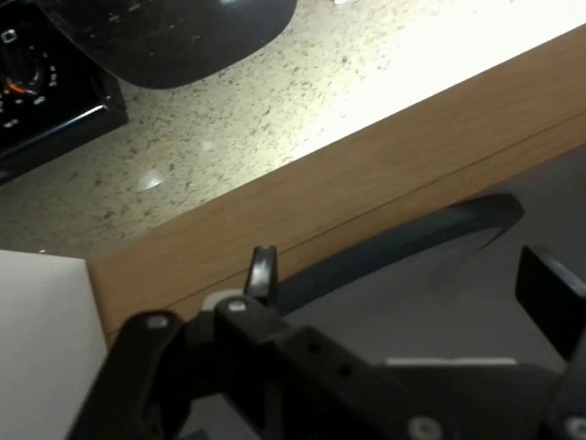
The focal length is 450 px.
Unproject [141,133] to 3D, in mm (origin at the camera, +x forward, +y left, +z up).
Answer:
(636, 210, 120)

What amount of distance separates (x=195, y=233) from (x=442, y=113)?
16.8 centimetres

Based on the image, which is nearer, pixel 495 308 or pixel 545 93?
pixel 545 93

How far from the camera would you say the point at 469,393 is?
8.5 cm

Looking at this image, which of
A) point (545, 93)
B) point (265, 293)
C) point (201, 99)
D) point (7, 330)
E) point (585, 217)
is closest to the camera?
point (265, 293)

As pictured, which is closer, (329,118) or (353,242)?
(353,242)

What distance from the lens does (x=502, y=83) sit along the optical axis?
0.26m

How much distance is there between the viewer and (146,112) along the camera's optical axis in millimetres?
643

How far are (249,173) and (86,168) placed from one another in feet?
0.78

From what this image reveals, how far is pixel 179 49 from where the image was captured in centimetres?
54.4

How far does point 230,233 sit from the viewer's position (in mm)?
276

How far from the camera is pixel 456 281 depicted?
500mm

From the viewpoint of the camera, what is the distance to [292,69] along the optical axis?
61.5cm

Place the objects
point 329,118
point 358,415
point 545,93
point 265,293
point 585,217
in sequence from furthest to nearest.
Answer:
point 329,118 → point 585,217 → point 545,93 → point 265,293 → point 358,415

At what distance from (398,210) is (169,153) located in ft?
1.44

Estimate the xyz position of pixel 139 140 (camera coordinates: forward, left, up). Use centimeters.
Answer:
(63.4, 21.2, 11.1)

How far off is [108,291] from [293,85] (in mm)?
413

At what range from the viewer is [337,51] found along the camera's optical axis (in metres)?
0.61

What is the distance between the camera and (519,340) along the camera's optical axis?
472 mm

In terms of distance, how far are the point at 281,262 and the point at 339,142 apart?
0.269 feet

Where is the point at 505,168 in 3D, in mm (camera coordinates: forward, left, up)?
(251, -122, 29)

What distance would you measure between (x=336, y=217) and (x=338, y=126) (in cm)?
34.1

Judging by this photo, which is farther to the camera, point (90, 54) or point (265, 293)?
point (90, 54)
